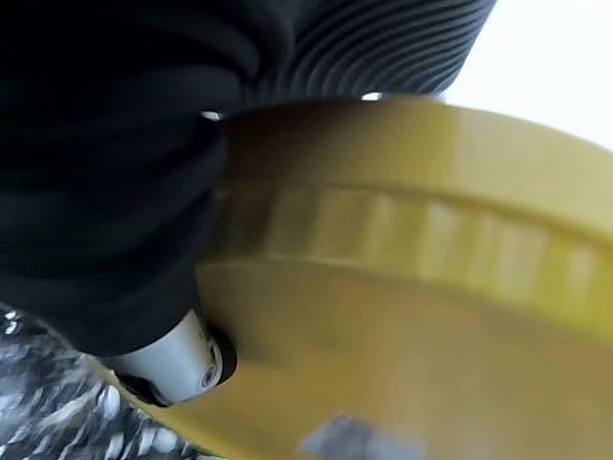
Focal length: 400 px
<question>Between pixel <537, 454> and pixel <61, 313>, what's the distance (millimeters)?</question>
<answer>That's roughly 144 mm.</answer>
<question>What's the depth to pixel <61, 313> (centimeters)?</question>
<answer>It's about 7.0 cm away.</answer>
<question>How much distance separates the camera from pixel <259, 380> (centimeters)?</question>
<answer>14.5 cm.</answer>
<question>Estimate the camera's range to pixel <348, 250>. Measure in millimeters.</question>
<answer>Pixel <348, 250> sits about 74 mm away.</answer>
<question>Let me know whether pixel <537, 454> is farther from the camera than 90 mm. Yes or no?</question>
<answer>Yes</answer>
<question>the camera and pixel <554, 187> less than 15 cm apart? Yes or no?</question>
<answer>Yes</answer>
